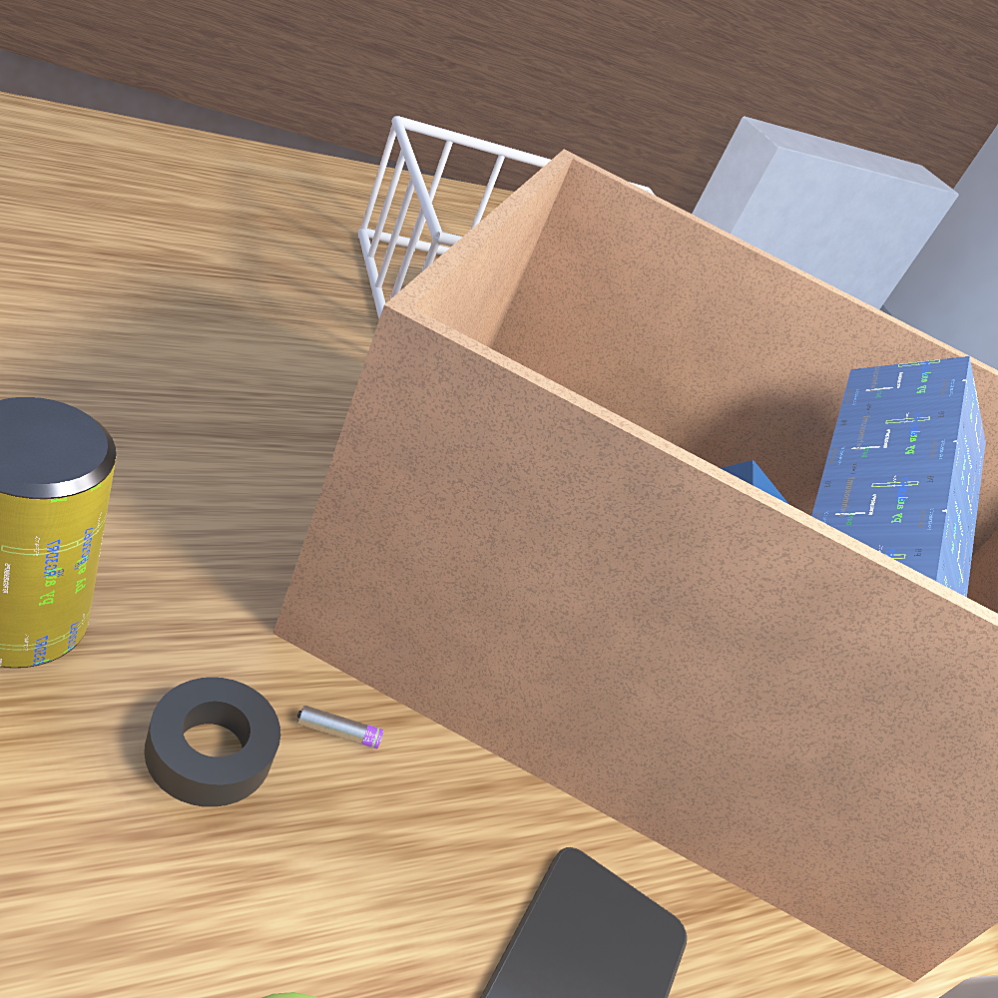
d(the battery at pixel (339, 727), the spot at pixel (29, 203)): 53.5 cm
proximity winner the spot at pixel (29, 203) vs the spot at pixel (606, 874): the spot at pixel (606, 874)
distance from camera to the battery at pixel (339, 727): 51.6 cm
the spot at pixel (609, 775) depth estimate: 53.2 cm
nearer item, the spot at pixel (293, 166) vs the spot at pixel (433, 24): the spot at pixel (293, 166)
